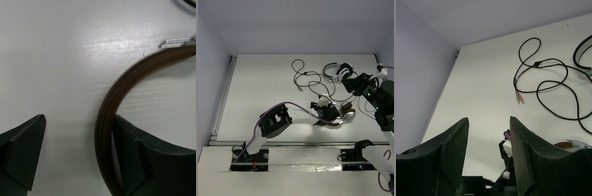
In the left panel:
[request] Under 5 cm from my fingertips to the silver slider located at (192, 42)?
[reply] no
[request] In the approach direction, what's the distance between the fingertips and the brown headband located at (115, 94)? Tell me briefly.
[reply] That'd be 0.5 cm.
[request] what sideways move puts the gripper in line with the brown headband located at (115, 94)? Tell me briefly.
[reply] Maybe 3.2 cm right.
